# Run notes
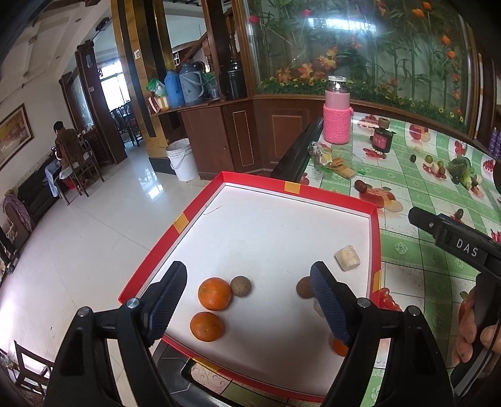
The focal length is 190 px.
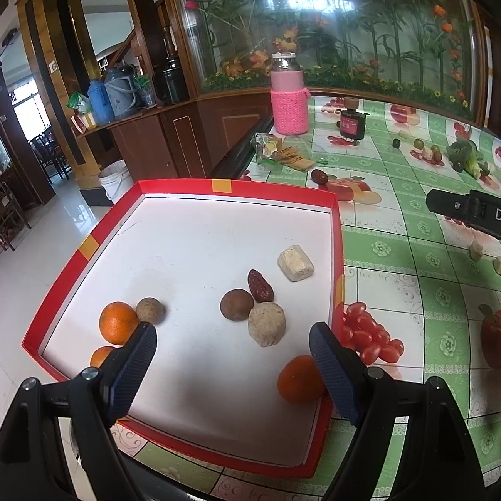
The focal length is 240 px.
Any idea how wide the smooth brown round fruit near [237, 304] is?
roughly 2.3 cm

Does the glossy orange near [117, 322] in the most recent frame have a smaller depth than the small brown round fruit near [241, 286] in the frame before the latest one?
yes

